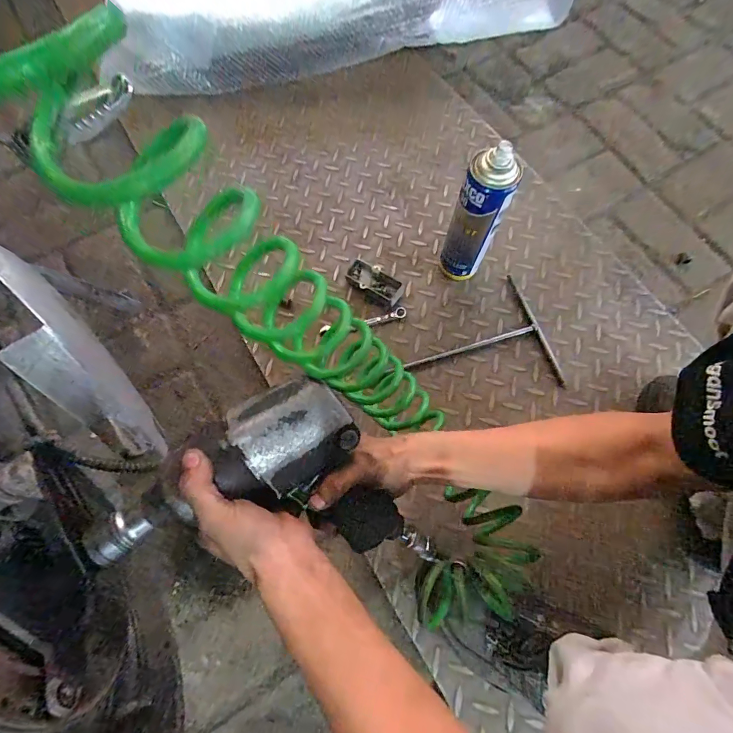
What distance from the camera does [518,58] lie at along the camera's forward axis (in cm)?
81.0

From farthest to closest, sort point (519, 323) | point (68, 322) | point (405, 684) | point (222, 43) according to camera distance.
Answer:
1. point (222, 43)
2. point (519, 323)
3. point (68, 322)
4. point (405, 684)

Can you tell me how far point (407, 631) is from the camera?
48.0 centimetres

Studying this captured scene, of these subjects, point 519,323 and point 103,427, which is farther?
point 519,323

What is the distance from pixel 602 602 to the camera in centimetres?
49.4

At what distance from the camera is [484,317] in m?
0.62

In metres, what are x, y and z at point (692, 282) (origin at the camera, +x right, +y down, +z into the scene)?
(0.573, -0.148, 0.678)

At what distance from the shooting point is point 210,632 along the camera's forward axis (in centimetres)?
48.9

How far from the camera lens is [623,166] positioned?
2.380ft

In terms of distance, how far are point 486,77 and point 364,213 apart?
461 millimetres

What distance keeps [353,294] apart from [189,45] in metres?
0.56

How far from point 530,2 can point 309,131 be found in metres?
0.46

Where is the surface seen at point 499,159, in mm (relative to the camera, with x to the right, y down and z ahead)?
(152, -237, 441)

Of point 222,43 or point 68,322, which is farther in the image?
point 222,43

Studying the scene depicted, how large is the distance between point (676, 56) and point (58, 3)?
1.40 metres

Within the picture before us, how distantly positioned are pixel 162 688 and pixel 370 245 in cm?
62.6

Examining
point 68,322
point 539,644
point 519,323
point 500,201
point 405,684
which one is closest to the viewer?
point 405,684

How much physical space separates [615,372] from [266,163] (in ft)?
2.31

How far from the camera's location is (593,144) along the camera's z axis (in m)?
0.75

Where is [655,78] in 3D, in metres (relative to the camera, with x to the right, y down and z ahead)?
(0.592, -0.589, 0.789)

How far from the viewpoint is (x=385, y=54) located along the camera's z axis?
2.499 ft

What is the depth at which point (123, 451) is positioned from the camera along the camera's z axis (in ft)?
1.12

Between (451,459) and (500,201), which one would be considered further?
(500,201)
